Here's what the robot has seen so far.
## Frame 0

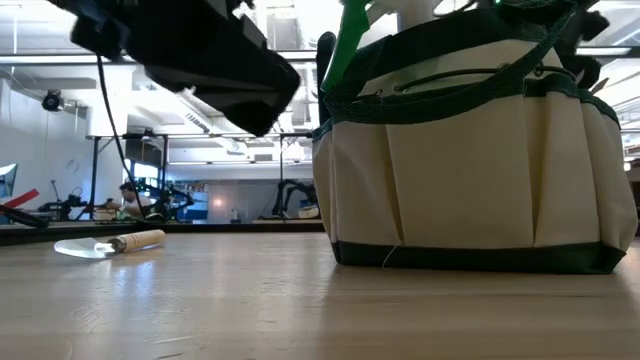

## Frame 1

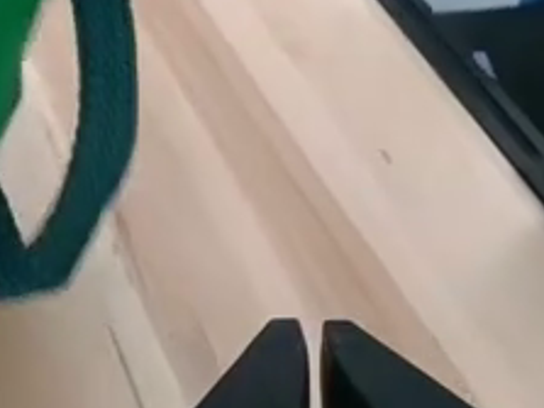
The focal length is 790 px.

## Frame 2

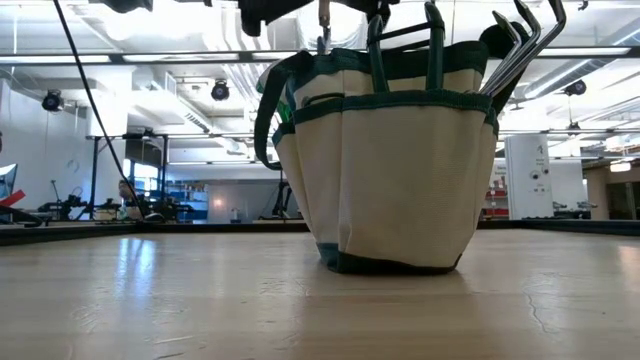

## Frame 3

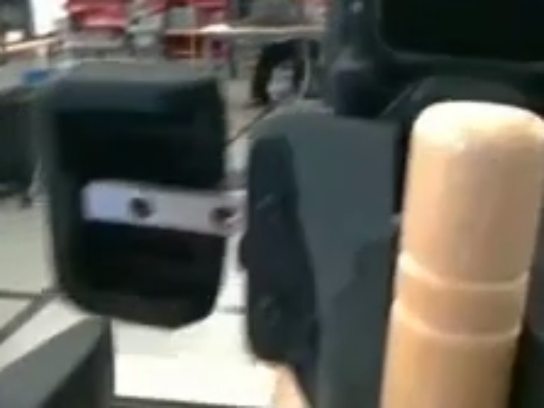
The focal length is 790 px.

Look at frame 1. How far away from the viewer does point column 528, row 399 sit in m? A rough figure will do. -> 0.23 meters.
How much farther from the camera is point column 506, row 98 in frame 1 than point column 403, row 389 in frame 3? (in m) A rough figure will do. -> 0.19 meters.
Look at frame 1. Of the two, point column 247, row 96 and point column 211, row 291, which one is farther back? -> Point column 247, row 96.
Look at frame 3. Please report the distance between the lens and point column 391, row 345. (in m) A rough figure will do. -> 0.11 meters.
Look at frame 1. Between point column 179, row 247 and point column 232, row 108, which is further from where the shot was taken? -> Point column 232, row 108.
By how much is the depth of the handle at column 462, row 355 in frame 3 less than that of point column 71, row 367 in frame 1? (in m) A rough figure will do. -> 0.10 meters.
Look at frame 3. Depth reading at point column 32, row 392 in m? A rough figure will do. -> 0.08 meters.
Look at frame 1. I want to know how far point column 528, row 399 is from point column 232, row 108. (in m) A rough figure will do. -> 0.13 meters.
